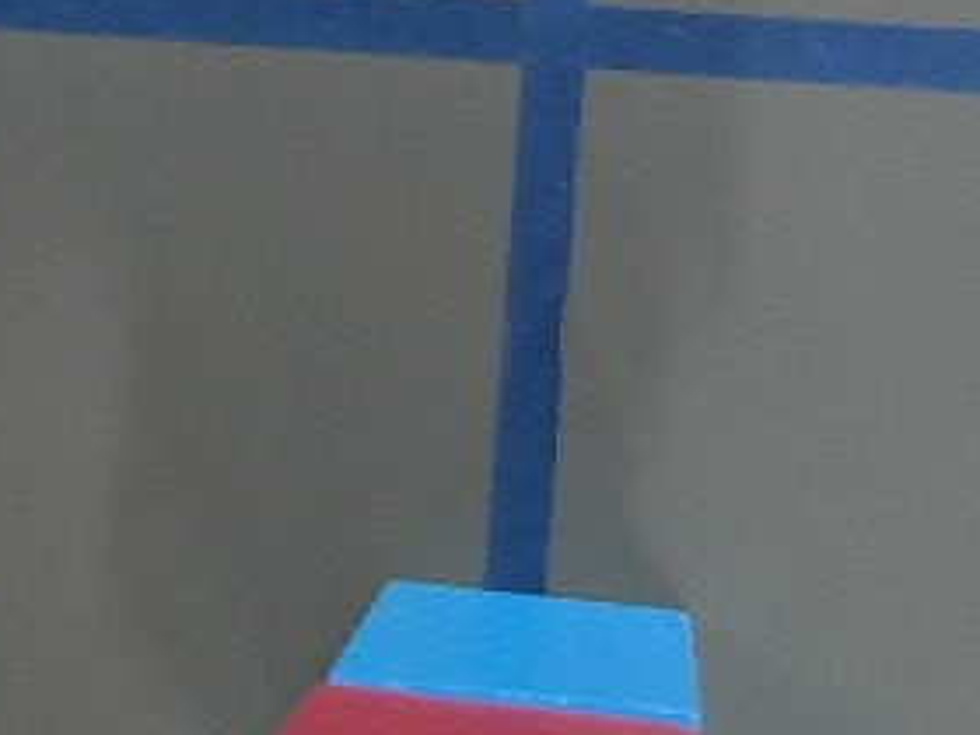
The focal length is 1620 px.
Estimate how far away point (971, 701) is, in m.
0.256
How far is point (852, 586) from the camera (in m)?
0.256
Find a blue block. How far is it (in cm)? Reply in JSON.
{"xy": [617, 645], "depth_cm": 23.4}
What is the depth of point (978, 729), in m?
0.256
